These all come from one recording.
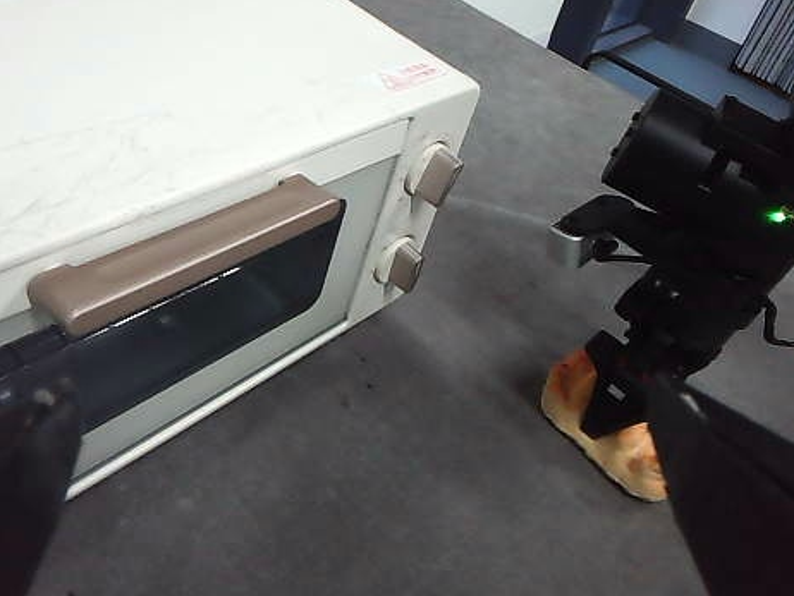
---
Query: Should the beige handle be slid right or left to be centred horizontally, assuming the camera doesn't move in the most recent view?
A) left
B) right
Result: B) right
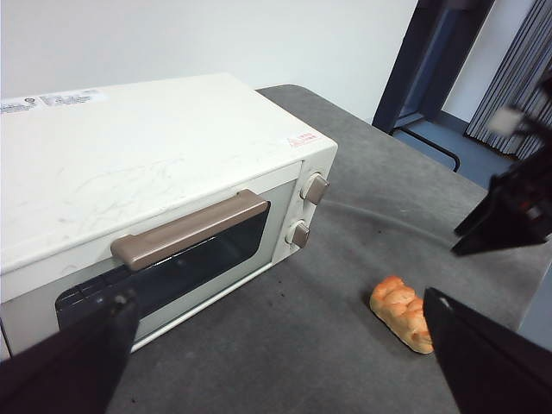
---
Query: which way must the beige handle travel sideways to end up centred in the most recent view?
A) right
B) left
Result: A) right
